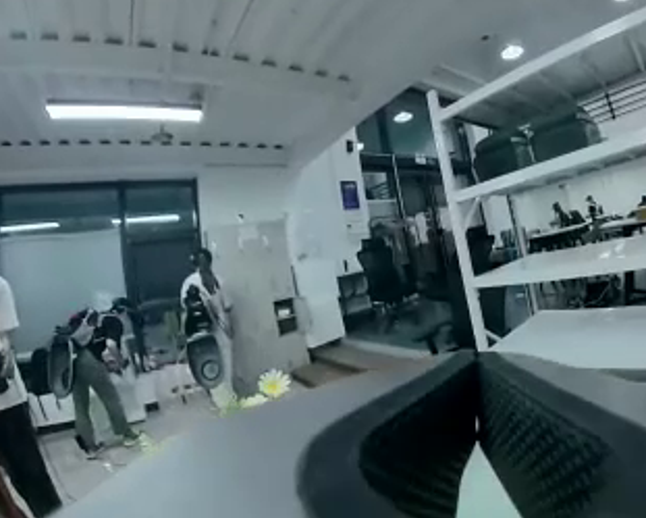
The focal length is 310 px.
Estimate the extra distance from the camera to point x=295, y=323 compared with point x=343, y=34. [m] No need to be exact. Just about 1.9 m.
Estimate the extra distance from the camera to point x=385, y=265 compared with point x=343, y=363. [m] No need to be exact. Just about 0.8 m.
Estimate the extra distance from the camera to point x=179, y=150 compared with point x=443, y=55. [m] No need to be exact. Just about 2.1 m.
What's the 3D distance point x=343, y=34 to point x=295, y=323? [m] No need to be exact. I get 3.1 m.
